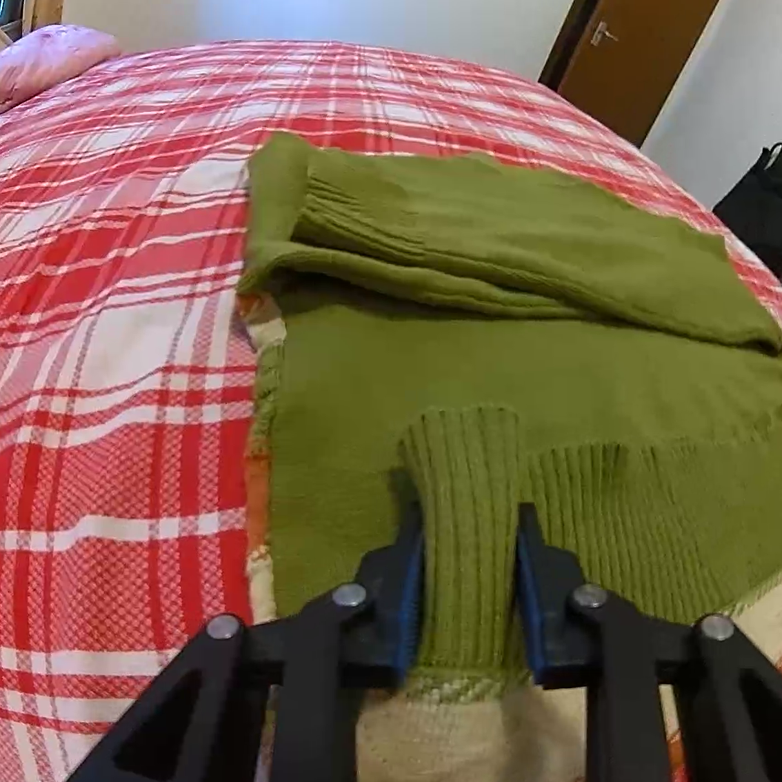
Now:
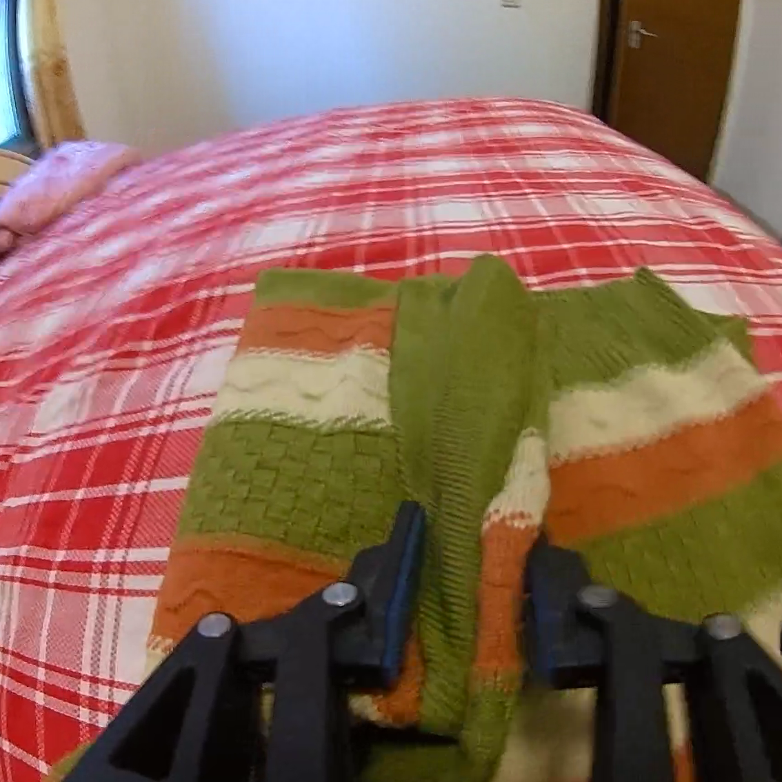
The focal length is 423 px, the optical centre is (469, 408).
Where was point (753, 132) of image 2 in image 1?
[681, 135]
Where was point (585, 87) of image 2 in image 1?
[538, 67]
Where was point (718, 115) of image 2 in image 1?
[653, 115]
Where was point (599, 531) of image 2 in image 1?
[701, 288]
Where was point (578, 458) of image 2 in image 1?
[681, 259]
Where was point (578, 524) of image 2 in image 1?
[693, 282]
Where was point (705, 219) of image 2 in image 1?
[676, 186]
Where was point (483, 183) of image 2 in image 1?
[531, 124]
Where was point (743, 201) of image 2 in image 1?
hidden
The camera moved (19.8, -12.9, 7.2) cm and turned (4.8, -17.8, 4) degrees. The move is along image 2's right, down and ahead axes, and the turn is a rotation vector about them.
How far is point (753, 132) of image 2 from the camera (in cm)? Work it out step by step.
Match in image 1: (681, 135)
Lens distortion: too large to triangulate
Depth by eye ≈ 158.3 cm
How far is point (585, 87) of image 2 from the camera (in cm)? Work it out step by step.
Match in image 1: (538, 67)
Lens distortion: too large to triangulate
Depth by eye ≈ 162.3 cm
